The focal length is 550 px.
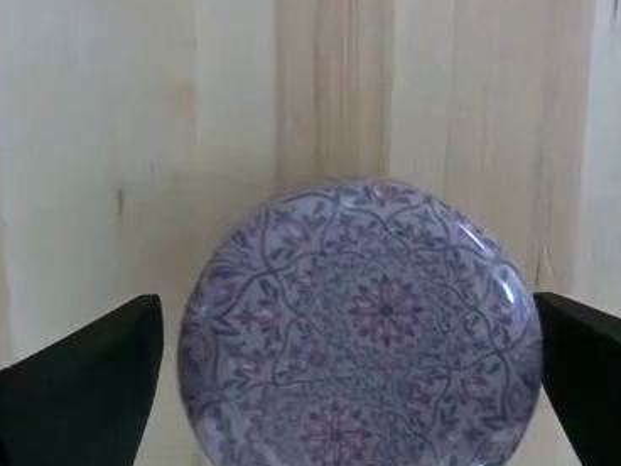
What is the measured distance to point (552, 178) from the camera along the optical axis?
127 millimetres

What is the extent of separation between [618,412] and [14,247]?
0.428 feet

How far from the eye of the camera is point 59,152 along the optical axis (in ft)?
0.422

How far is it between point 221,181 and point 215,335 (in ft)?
0.155

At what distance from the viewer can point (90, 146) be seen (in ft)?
0.421

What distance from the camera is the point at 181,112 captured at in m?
0.127

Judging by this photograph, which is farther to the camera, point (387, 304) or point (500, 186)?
point (500, 186)

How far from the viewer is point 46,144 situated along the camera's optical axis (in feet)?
0.422

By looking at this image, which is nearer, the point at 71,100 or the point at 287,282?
the point at 287,282

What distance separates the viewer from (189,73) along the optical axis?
125 mm

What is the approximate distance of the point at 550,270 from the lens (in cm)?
12.9

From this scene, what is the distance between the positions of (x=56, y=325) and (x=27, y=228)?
0.024 metres

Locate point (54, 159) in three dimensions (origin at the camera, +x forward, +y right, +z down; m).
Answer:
(0.129, -0.060, -0.017)

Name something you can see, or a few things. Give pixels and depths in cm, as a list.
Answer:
- round purple-patterned candle stick holder (351, 350): 9.1 cm

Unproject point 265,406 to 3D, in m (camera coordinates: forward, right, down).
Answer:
(0.092, -0.008, 0.029)

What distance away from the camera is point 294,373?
0.092m

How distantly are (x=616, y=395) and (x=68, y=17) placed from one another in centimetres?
13.2
